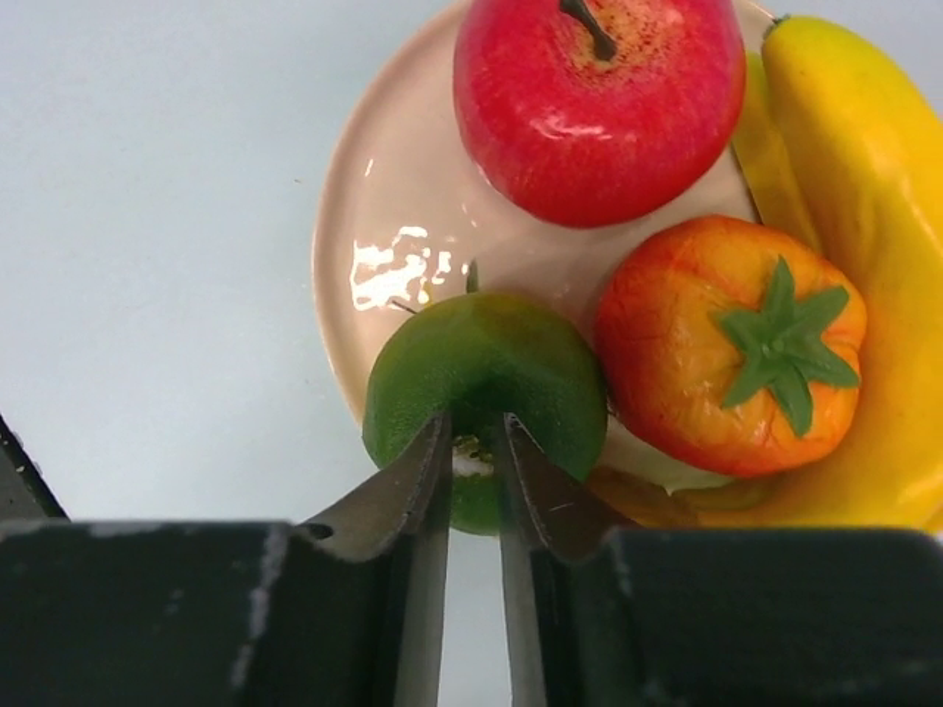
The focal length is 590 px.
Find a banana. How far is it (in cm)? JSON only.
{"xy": [870, 221], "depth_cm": 15.9}
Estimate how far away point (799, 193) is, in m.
0.177
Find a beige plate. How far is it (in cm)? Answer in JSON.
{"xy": [400, 221], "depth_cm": 21.8}
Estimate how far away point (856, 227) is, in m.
0.162
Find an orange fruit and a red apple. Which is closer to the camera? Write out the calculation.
Orange fruit: pixel (722, 346), depth ≈ 16.5 cm
Red apple: pixel (597, 103), depth ≈ 14.1 cm
Compare the depths: 14.1 < 16.5
Closer: red apple
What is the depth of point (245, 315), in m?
0.222
